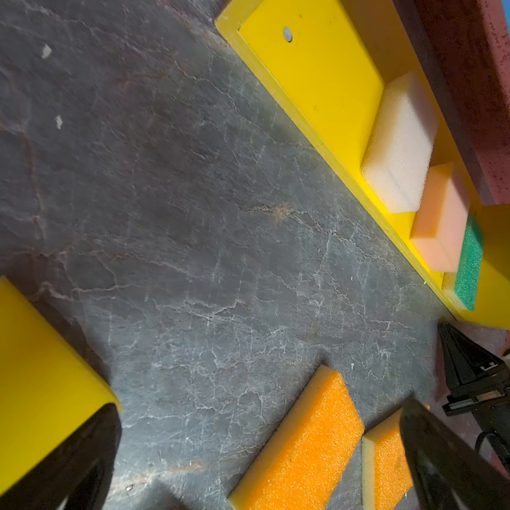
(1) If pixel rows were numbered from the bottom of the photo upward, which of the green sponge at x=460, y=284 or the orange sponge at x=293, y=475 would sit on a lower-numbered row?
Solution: the orange sponge
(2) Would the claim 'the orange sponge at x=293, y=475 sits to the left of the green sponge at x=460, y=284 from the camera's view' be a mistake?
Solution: no
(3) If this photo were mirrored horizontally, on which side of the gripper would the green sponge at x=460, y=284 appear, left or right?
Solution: left
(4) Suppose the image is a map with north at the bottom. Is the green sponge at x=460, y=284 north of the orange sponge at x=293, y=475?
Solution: no
